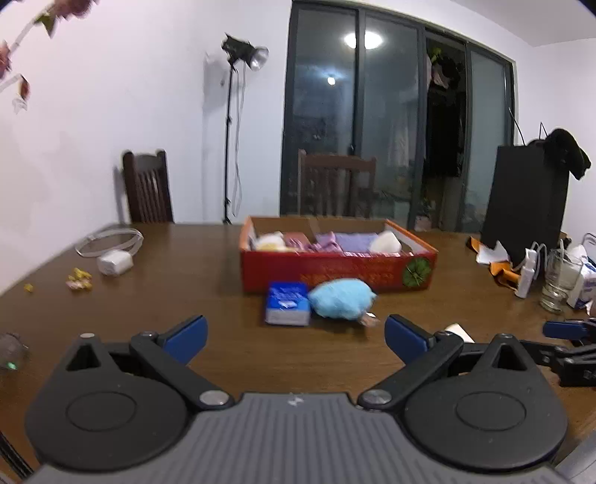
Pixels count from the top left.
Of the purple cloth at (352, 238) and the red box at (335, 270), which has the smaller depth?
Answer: The red box is the nearer one.
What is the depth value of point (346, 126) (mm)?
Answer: Depth: 2107 millimetres.
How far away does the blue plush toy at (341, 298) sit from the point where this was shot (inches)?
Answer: The depth is 13.7 inches.
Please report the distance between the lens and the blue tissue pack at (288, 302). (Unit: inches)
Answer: 14.0 inches from the camera.
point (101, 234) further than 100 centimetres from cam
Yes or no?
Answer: no
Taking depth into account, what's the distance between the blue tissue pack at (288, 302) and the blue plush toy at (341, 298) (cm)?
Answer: I get 6.9 centimetres.
